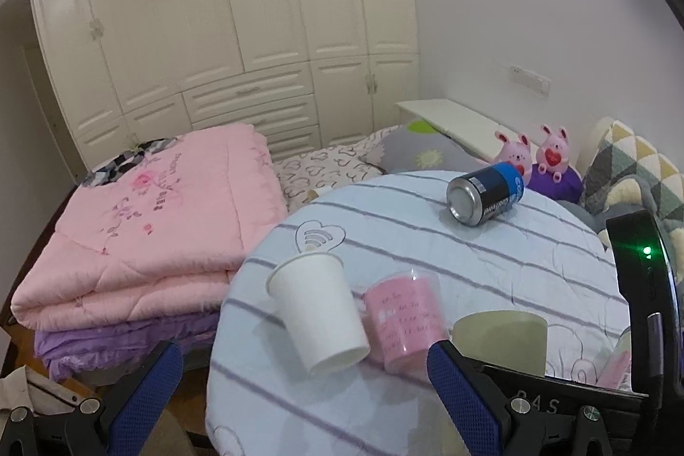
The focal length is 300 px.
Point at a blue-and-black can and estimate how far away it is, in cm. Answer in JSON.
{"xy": [476, 196], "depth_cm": 30.3}
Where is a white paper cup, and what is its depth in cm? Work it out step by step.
Pixel: (310, 291)
Endpoints: (285, 325), (353, 299)
Apparent size = √((353 − 285)² + (325 − 299)²) = 73 px
Physical size ≈ 5.8 cm
Depth = focal length × physical size / apparent size = 300 × 5.8 / 73 = 23.8 cm
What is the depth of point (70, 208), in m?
0.92
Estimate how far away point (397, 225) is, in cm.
35.5
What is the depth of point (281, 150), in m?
1.84
